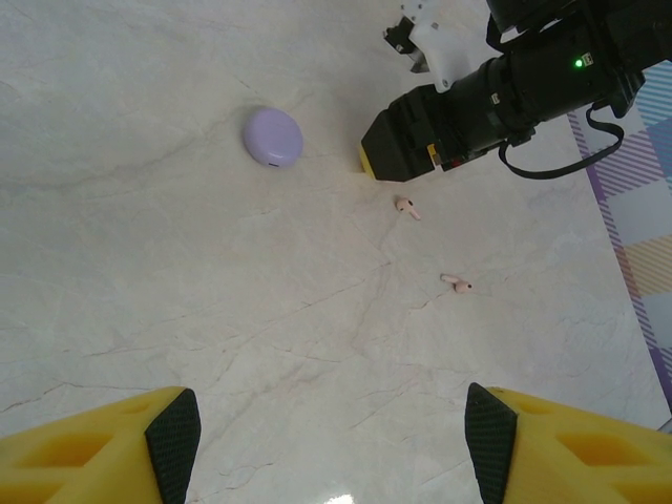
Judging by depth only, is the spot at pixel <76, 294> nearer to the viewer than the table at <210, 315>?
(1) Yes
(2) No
(1) Yes
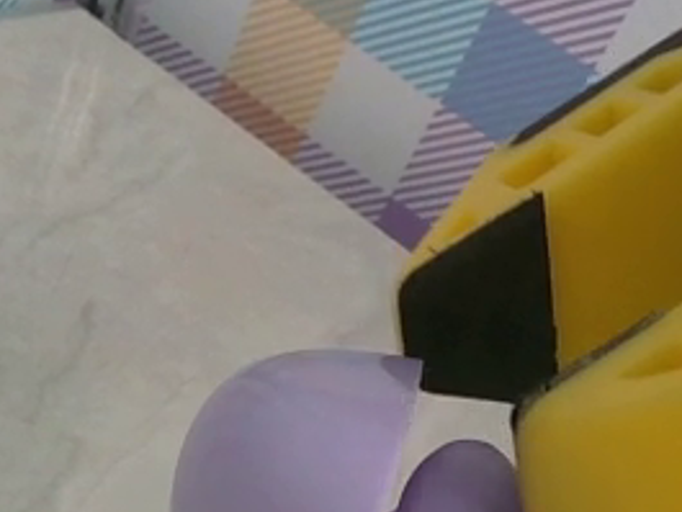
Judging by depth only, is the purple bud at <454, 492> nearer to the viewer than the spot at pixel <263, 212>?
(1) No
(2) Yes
(2) Yes
